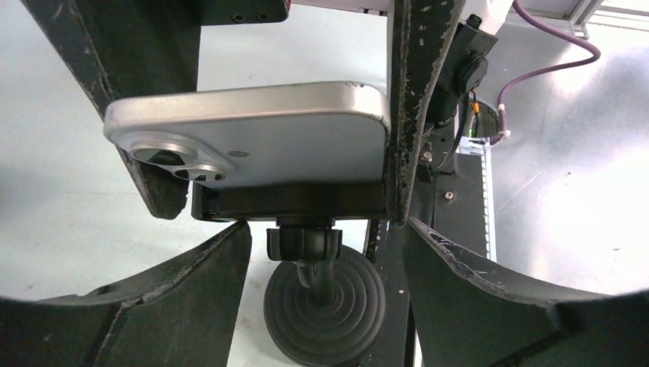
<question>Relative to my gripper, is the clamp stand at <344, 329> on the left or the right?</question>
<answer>Right, no doubt.</answer>
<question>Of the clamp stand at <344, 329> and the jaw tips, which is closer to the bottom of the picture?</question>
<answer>The clamp stand at <344, 329> is closer to the bottom edge than the jaw tips.</answer>
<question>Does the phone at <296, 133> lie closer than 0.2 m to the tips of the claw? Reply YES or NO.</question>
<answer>YES</answer>
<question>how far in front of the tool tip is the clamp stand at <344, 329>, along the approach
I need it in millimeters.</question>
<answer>6 mm along the approach axis.</answer>
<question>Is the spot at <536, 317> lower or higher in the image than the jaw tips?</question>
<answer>The spot at <536, 317> is lower in the image.</answer>
